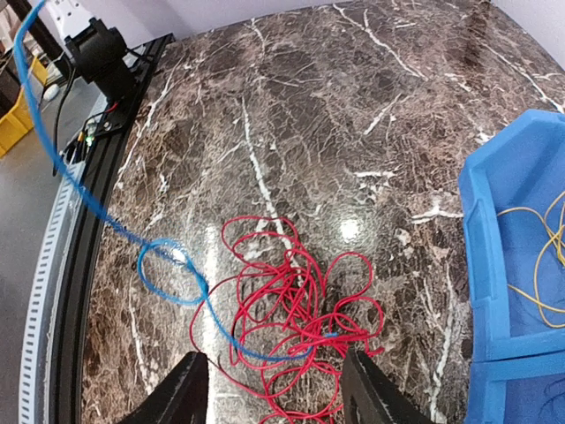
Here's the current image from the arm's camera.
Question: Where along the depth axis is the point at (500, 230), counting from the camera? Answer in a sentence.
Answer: I'd estimate 218 mm.

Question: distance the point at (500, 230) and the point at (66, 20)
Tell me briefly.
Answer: Roughly 591 mm.

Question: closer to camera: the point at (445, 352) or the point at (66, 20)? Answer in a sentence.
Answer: The nearer one is the point at (445, 352).

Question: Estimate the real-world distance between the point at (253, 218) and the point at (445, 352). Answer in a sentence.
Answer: That's roughly 208 mm.

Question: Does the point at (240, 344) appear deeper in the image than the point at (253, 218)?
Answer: no

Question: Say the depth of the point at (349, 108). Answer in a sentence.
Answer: I'd say 333 mm.

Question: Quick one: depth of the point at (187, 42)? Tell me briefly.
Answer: Roughly 523 mm from the viewpoint.

